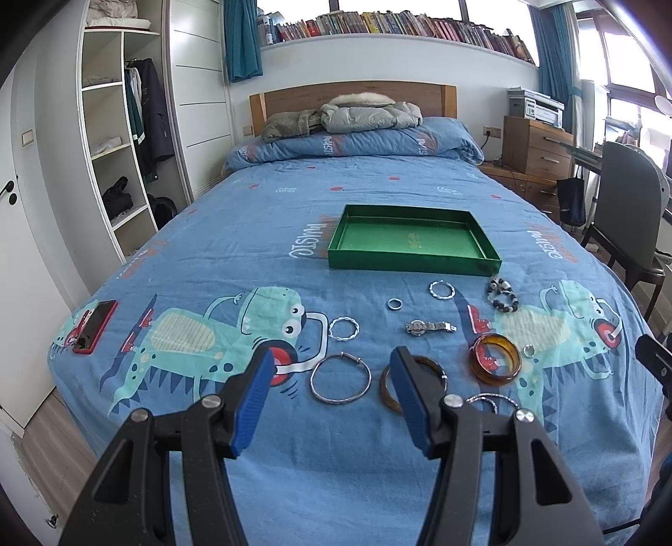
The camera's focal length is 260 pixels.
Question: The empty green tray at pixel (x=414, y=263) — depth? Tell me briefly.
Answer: 406 millimeters or so.

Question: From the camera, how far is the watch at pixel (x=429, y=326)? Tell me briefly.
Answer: Roughly 318 millimeters.

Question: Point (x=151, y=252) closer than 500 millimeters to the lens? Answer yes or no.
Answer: no

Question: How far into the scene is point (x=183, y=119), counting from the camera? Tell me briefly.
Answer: Maybe 1176 millimeters.

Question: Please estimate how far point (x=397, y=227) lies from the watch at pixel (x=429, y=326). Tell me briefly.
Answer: Roughly 294 millimeters.

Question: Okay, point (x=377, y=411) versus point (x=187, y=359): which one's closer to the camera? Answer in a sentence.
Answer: The nearer one is point (x=377, y=411).

